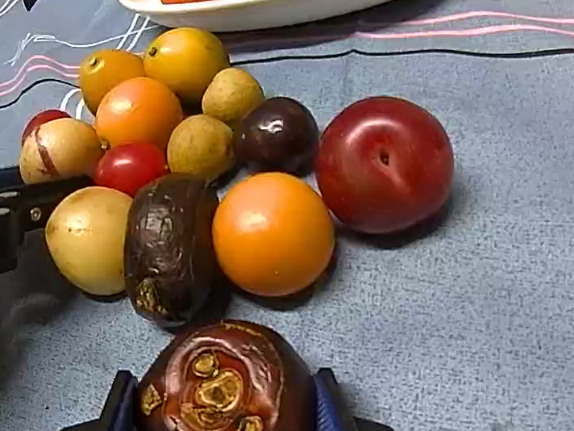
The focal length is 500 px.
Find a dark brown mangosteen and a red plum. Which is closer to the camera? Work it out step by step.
Dark brown mangosteen: at (226, 405), depth: about 10.6 cm
Red plum: at (382, 165), depth: about 12.7 cm
Depths: 10.6 < 12.7
Closer to the camera: dark brown mangosteen
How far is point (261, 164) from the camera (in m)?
0.17
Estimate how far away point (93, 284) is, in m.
0.17
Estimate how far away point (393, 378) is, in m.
0.12
